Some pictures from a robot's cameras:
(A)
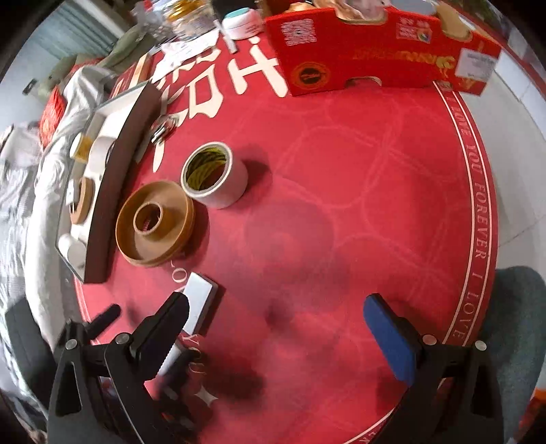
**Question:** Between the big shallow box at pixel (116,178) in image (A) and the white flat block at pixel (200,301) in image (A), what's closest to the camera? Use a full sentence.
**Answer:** Looking at the big shallow box at pixel (116,178) in image (A) and the white flat block at pixel (200,301) in image (A), the camera sits closer to the white flat block.

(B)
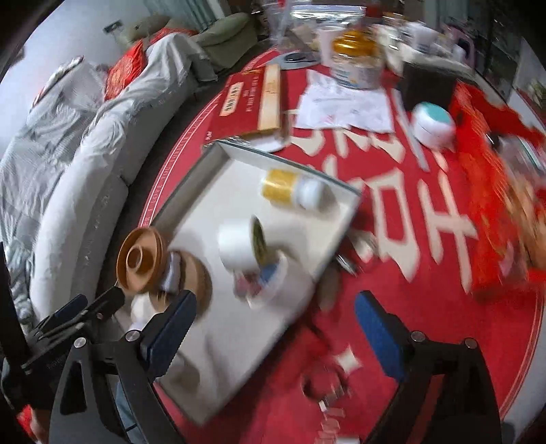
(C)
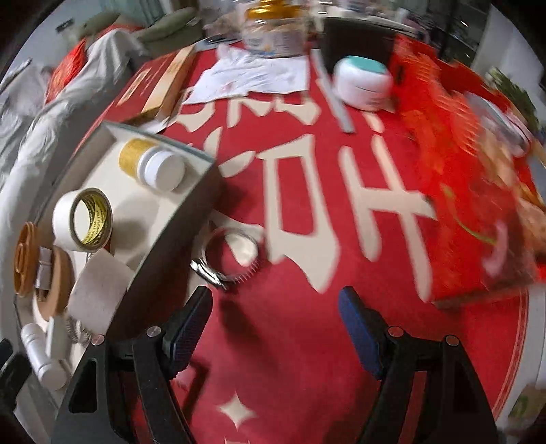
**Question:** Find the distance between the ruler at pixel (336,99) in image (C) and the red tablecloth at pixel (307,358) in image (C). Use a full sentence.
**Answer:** The distance from the ruler at pixel (336,99) in image (C) to the red tablecloth at pixel (307,358) in image (C) is 0.241 metres.

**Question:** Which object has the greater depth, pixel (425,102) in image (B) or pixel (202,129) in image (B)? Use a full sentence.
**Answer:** Measured from the camera, the farther of pixel (425,102) in image (B) and pixel (202,129) in image (B) is pixel (202,129) in image (B).

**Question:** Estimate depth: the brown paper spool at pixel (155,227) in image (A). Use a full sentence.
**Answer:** Looking through the camera, the brown paper spool at pixel (155,227) in image (A) is about 0.153 metres away.

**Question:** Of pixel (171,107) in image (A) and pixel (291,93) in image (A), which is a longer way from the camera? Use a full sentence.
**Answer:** Of pixel (171,107) in image (A) and pixel (291,93) in image (A), the camera is farther from pixel (171,107) in image (A).

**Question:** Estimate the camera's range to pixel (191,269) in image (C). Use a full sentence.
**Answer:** The camera's distance to pixel (191,269) in image (C) comes out to 0.134 metres.

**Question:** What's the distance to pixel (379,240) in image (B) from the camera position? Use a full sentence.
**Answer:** The range from the camera to pixel (379,240) in image (B) is 0.198 metres.

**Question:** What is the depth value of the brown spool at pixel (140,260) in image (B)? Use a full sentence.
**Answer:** The z-distance from the camera to the brown spool at pixel (140,260) in image (B) is 0.193 metres.

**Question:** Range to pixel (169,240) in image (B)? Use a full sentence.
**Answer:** From the lens, pixel (169,240) in image (B) is about 0.259 metres away.

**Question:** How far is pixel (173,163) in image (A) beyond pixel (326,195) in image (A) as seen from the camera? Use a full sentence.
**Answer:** The distance from the camera to pixel (173,163) in image (A) exceeds that to pixel (326,195) in image (A) by 0.053 metres.

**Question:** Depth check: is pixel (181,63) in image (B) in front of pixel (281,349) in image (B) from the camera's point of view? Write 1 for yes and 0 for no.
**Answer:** 0

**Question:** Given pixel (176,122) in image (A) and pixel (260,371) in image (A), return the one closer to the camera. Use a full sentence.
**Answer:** When pixel (176,122) in image (A) and pixel (260,371) in image (A) are compared by distance to the camera, the closer is pixel (260,371) in image (A).

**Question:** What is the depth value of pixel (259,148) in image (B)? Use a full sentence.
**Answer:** Relative to the camera, pixel (259,148) in image (B) sits at a depth of 0.284 metres.

